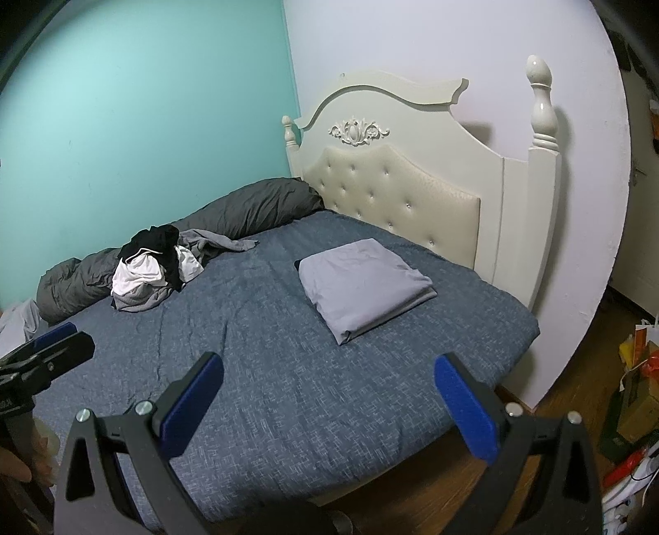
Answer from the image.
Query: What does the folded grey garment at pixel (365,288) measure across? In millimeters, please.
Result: Best guess: 249mm.
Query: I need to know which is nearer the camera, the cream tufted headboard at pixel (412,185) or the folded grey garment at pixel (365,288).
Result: The folded grey garment is closer to the camera.
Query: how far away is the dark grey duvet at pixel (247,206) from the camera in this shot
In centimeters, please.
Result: Looks like 112.3cm.
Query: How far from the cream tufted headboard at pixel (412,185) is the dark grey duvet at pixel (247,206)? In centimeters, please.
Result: Around 77.2cm.
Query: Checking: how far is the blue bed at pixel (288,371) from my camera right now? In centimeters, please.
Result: Estimated at 48.1cm.
